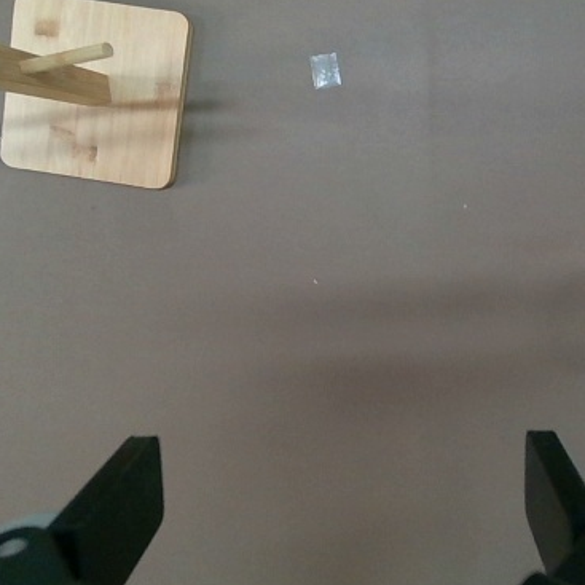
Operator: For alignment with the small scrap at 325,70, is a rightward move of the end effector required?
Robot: Nope.
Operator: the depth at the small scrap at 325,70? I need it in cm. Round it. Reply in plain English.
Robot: Around 55 centimetres.
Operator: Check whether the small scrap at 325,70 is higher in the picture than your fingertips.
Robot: Yep.
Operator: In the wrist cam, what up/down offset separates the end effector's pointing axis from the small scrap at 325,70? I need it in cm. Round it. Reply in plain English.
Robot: 16 centimetres up relative to the gripper axis.
